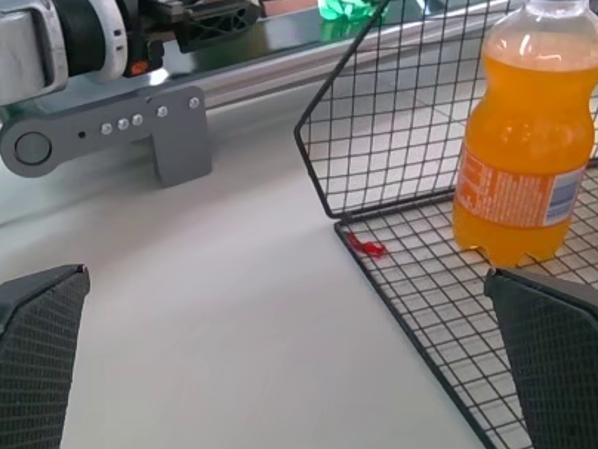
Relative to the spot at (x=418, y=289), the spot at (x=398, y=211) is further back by 63 millimeters.
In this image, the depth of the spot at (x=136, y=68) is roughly 391 millimeters.
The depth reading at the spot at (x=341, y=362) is 284 millimeters.
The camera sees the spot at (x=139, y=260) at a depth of 353 millimeters.
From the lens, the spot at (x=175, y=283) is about 335 millimeters away.
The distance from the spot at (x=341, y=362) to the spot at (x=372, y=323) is 31 millimeters.
